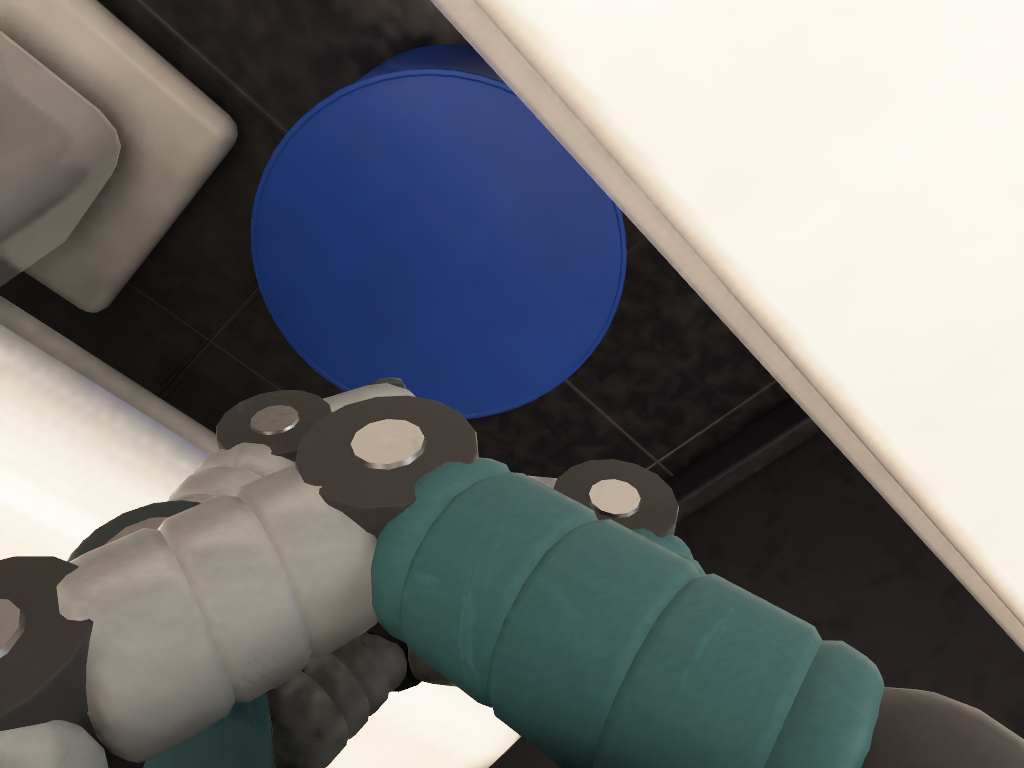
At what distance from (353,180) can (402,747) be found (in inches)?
23.08

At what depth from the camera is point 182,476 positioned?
29.5cm

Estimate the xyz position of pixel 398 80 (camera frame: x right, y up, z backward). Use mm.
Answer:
(-116, 311, -693)

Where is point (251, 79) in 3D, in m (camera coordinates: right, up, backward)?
(-0.379, 0.443, -0.983)

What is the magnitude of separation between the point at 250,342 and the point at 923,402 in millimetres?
1168

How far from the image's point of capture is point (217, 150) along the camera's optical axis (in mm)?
987

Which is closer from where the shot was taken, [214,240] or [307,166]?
[307,166]

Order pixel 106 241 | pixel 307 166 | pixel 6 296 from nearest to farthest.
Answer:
pixel 307 166, pixel 106 241, pixel 6 296

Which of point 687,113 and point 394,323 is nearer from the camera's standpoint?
point 687,113

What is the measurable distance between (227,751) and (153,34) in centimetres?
112.7

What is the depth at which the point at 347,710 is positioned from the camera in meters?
0.10

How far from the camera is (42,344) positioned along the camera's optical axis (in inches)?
38.30

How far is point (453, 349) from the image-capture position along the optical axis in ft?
2.86

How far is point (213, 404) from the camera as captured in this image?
4.266 ft

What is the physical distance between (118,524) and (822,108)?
0.19 metres

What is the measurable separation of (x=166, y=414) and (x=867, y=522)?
3.683 ft

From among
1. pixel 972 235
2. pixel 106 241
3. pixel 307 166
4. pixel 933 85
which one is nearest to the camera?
pixel 933 85

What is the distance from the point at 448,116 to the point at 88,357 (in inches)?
26.73

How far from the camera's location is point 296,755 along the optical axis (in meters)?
0.09

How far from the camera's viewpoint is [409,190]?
29.75 inches

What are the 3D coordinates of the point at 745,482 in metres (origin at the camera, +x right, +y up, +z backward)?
(0.457, -0.193, -1.322)

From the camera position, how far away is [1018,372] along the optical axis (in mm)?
233

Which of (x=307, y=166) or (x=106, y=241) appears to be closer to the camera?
(x=307, y=166)
